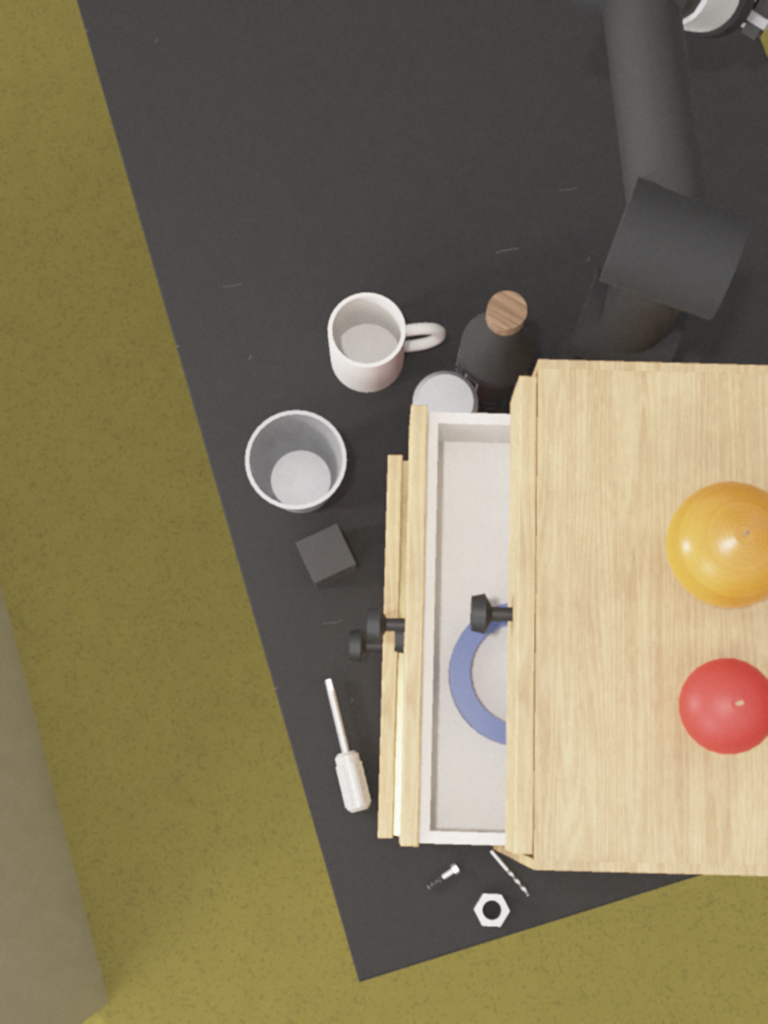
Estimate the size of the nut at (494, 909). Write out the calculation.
True size ≈ 2.9 cm
Edges: (474, 909), (508, 909)
Size in pixels = 508 − 474 = 34 px
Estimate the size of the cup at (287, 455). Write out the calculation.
True size ≈ 8.7 cm
Edges: (251, 437), (339, 481)
Size in pixels = √((339 − 251)² + (481 − 437)²) = 98 px
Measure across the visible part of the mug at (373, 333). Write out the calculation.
True size ≈ 7.7 cm
Edges: (346, 299), (401, 366)
Size in pixels = √((401 − 346)² + (366 − 299)²) = 87 px
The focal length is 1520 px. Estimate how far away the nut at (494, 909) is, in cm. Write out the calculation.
Depth = focal length × true size / size in pixels = 1520 × 2.9 / 34 = 129.6 cm
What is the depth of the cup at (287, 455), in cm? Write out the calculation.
Depth = focal length × true size / size in pixels = 1520 × 8.7 / 98 = 134.9 cm
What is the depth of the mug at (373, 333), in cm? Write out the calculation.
Depth = focal length × true size / size in pixels = 1520 × 7.7 / 87 = 134.5 cm
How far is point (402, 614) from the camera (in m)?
1.263
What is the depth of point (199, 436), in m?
2.103
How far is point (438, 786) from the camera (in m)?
1.130
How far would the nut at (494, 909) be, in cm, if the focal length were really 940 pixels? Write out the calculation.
Depth = focal length × true size / size in pixels = 940 × 2.9 / 34 = 80.2 cm
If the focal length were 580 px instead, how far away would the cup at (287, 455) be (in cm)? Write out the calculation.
Depth = focal length × true size / size in pixels = 580 × 8.7 / 98 = 51.5 cm
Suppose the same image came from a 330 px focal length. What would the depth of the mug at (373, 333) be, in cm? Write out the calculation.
Depth = focal length × true size / size in pixels = 330 × 7.7 / 87 = 29.2 cm
